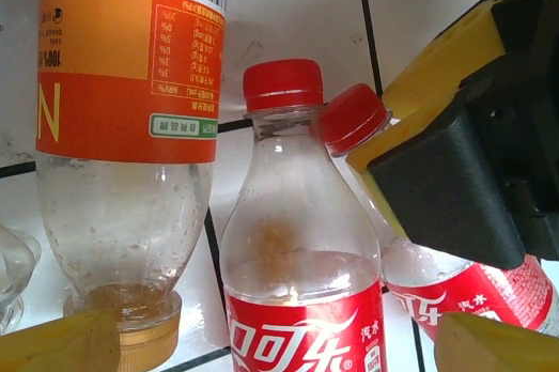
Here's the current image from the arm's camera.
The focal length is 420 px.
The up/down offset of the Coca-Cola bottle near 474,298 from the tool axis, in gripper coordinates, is 51 millimetres down.
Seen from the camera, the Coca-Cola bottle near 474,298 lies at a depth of 176 millimetres.
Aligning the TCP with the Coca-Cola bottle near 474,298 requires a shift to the right.
